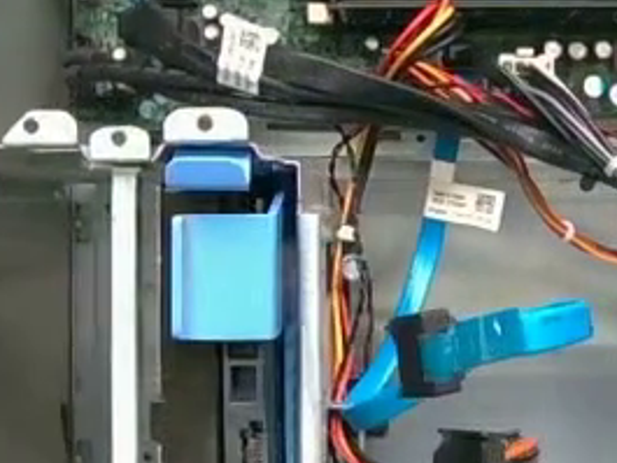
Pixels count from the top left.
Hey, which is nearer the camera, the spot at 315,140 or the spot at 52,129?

The spot at 52,129.

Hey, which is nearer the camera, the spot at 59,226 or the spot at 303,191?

The spot at 303,191.

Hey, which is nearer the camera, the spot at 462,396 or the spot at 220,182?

The spot at 220,182.

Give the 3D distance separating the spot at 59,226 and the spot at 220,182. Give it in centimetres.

16.6cm.

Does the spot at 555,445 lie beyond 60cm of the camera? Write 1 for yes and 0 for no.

0

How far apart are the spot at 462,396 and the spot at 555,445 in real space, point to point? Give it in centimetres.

3.9cm.

